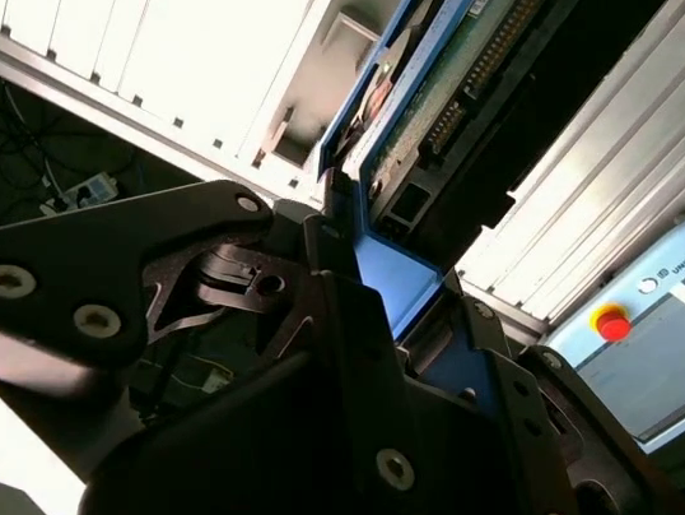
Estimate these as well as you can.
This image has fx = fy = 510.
### What depth would a depth sensor at the camera report for point column 171, row 133?
a) 89.3 centimeters
b) 23.6 centimeters
c) 12.1 centimeters
d) 45.9 centimeters
d

### depth from camera for point column 335, row 292
a) 9.5 centimeters
b) 4.3 centimeters
a

### What distance separates point column 194, row 52 from the camera?
a) 24.1 centimeters
b) 42.3 centimeters
c) 13.7 centimeters
b

### whether point column 313, row 231 is farther from the viewer than point column 120, row 486
a) No
b) Yes
b

### What's the depth of point column 311, row 115 in this frame?
a) 65.2 centimeters
b) 44.2 centimeters
b

### From point column 120, row 486, how far is point column 311, row 115?
a) 41.4 centimeters
b) 79.8 centimeters
a

### Report the depth value at point column 585, row 64.
a) 11.0 centimeters
b) 23.9 centimeters
c) 52.2 centimeters
a

